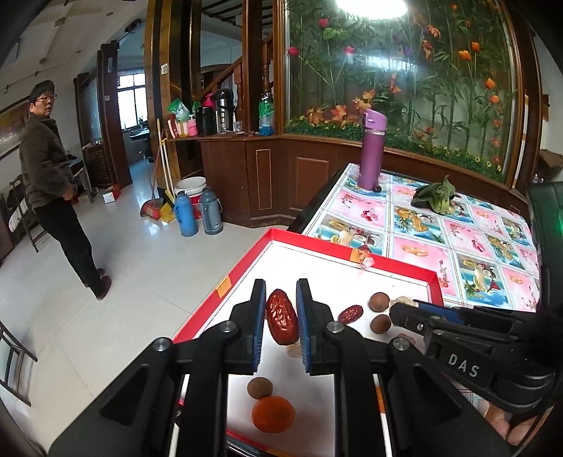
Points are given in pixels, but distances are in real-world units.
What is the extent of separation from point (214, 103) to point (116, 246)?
1.487 meters

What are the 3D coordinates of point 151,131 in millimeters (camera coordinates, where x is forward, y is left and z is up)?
(1661, 1233, 967)

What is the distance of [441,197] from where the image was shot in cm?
42.6

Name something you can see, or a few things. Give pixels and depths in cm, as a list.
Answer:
- red date (282, 316): 10.9 cm

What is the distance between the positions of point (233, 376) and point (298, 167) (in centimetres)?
143.4

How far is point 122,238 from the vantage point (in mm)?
1605

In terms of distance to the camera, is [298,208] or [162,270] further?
[298,208]

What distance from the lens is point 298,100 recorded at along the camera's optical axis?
129.2 cm

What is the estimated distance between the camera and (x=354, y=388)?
1.85 inches

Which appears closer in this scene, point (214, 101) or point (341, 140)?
point (341, 140)

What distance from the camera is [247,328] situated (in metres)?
0.080

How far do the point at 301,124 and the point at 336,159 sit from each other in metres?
0.352

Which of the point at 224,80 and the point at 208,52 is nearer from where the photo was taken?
the point at 224,80

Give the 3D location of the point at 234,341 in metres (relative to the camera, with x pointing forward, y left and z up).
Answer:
(0.072, 0.017, -0.041)

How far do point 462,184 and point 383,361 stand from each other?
1542 millimetres

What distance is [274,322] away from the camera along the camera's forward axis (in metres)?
0.108

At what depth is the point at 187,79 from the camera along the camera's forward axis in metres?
1.518

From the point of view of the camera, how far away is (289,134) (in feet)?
4.576
